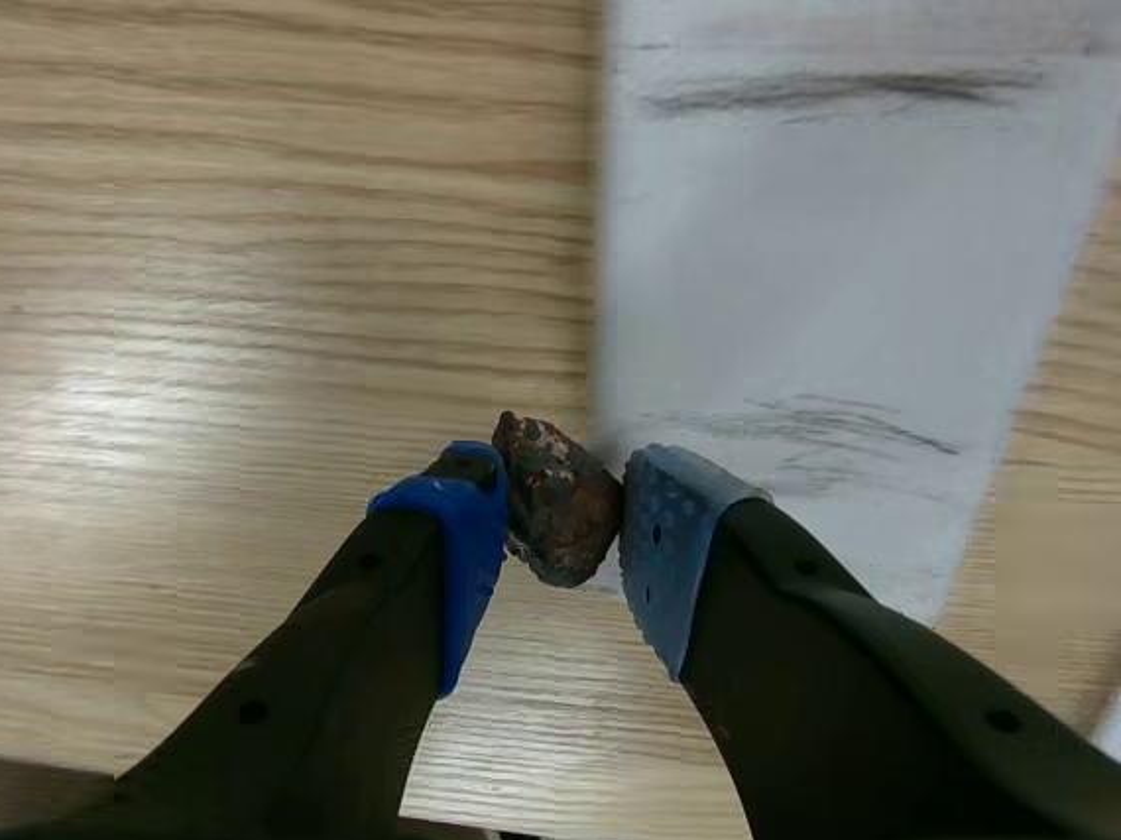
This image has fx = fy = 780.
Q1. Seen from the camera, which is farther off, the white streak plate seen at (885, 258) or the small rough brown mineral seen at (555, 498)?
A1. the small rough brown mineral

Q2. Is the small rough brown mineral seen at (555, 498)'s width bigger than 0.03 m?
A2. no

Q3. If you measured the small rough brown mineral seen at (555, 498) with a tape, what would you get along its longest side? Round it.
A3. 3 cm

